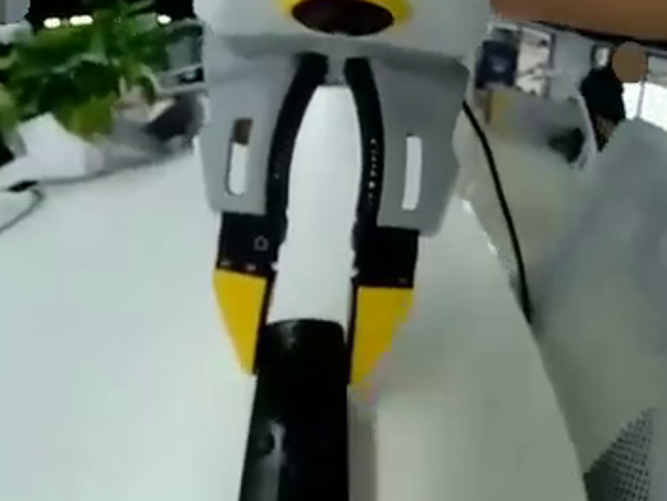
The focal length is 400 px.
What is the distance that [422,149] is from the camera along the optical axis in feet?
0.46

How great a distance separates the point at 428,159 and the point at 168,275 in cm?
22.1

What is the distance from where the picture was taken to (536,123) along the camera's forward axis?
406.2 cm

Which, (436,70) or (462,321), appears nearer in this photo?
(436,70)

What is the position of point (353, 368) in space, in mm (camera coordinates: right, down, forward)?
(8, 46, 151)

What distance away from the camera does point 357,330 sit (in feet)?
0.51

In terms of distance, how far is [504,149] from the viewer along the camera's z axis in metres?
3.55

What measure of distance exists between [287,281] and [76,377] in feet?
0.50

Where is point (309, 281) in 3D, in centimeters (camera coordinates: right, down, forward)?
(-1.6, 2.2, 27.7)

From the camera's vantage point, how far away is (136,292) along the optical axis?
26.7 centimetres

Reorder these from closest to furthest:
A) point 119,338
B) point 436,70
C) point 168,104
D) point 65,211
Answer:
1. point 436,70
2. point 119,338
3. point 65,211
4. point 168,104

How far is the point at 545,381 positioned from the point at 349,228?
0.21 m

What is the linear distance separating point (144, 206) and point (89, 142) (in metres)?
0.24

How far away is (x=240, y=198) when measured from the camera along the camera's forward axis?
5.53 inches

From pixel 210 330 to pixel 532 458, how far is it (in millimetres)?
193

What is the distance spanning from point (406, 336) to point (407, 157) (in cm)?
12.1

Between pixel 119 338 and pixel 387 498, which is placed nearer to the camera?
pixel 387 498

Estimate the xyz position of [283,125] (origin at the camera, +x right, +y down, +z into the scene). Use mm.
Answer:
(-16, -45, 137)

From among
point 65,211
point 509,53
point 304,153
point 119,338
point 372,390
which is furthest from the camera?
point 509,53

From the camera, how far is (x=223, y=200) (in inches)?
5.52

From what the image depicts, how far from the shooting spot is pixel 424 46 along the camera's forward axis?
0.11 m

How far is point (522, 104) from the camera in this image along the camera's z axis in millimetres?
4112

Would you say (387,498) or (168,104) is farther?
(168,104)
